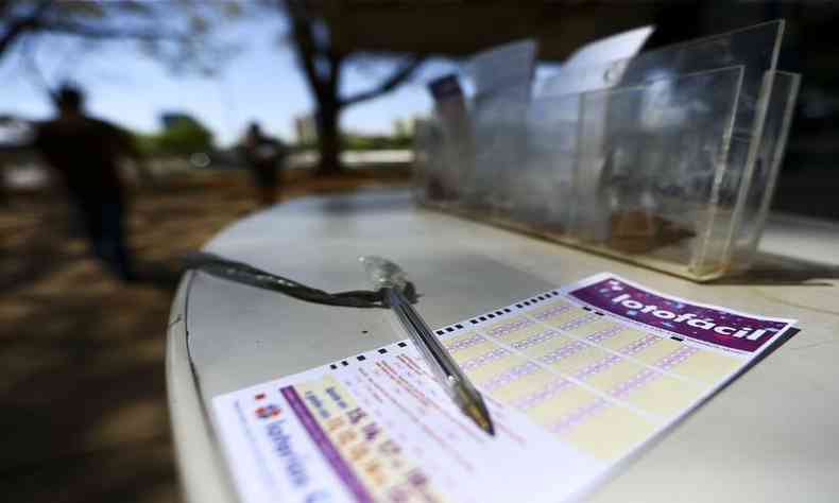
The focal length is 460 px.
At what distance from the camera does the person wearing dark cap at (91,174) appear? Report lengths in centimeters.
382.3 centimeters
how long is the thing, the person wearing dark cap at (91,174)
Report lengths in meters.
1.720 meters
